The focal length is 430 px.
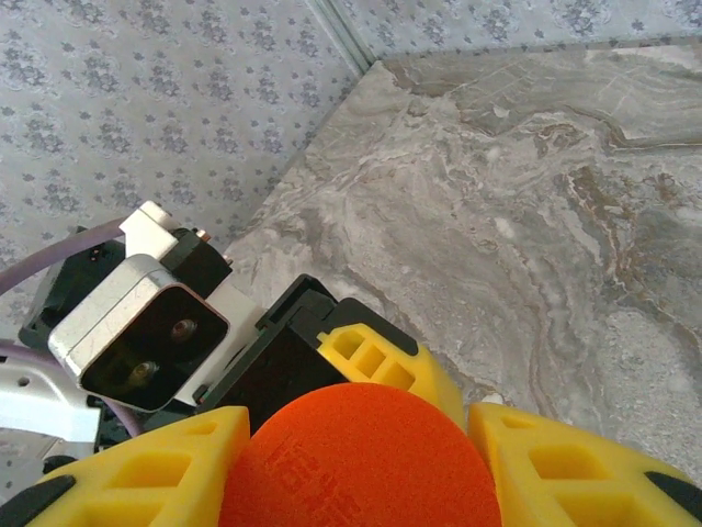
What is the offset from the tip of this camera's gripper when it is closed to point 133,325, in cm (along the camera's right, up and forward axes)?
(-6.6, 1.7, 3.3)

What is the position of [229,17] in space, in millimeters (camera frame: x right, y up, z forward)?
(-196, 395, 680)

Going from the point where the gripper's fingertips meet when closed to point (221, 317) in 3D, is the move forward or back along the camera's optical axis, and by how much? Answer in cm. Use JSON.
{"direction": "forward", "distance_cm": 6.0}

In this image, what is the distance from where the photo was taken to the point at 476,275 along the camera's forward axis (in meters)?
0.425

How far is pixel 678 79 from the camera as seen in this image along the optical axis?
1.355ft

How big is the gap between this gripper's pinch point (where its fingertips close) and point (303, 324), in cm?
8.4

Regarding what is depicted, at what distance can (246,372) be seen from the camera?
0.557ft

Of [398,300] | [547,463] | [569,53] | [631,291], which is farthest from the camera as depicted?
[569,53]

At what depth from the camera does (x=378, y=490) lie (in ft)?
0.235

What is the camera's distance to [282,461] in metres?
0.075

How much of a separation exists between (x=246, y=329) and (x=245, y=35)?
66.9 centimetres

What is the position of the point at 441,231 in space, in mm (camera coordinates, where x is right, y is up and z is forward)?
(100, 37, 481)

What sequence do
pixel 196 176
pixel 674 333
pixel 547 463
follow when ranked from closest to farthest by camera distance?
pixel 547 463
pixel 674 333
pixel 196 176

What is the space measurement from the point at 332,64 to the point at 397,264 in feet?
1.663

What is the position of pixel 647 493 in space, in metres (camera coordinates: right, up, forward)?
(0.040, -0.031, 0.058)

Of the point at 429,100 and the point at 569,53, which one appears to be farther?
the point at 429,100

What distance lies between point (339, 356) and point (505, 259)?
0.988ft

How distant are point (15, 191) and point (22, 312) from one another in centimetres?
18.2

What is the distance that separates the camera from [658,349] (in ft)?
0.999

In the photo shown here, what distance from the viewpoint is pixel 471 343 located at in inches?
15.33

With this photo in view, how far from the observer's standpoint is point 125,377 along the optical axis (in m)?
0.133

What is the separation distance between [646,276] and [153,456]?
37.6 cm

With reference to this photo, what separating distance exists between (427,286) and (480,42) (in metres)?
0.399

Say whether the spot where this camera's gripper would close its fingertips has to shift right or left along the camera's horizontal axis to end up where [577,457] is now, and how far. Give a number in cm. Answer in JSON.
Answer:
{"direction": "right", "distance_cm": 3.7}

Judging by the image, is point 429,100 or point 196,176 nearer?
point 429,100

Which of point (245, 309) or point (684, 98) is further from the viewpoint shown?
point (684, 98)

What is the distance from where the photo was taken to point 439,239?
1.560ft
